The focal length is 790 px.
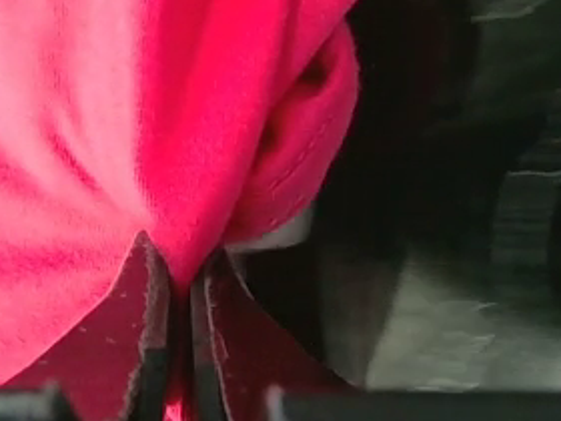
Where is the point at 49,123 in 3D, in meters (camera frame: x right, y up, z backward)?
(-0.045, 0.017, -0.147)

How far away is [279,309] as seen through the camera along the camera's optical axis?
171mm

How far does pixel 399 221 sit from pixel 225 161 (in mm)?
44

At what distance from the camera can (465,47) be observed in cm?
13.2

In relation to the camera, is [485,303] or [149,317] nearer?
[149,317]

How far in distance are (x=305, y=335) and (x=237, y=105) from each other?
68mm

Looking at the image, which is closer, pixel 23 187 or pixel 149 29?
pixel 149 29

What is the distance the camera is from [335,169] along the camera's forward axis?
0.152m

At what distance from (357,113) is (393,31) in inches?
0.66

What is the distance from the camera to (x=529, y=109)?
13.1 cm

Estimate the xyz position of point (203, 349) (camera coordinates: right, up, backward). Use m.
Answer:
(-0.009, -0.016, -0.091)

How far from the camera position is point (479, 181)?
0.457ft

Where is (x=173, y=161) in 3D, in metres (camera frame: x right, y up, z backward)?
(-0.017, 0.008, -0.121)

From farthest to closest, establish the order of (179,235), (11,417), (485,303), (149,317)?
1. (485,303)
2. (179,235)
3. (149,317)
4. (11,417)

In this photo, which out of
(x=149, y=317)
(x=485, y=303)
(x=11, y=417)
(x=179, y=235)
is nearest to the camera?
(x=11, y=417)

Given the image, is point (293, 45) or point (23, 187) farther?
point (23, 187)

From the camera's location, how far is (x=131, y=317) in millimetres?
99

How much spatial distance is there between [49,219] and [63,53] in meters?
0.036

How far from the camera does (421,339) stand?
15.6 centimetres

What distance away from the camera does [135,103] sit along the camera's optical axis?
4.72 inches

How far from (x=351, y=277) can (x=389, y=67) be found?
43 mm

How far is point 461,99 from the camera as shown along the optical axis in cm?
13.6

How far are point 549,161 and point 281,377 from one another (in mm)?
71
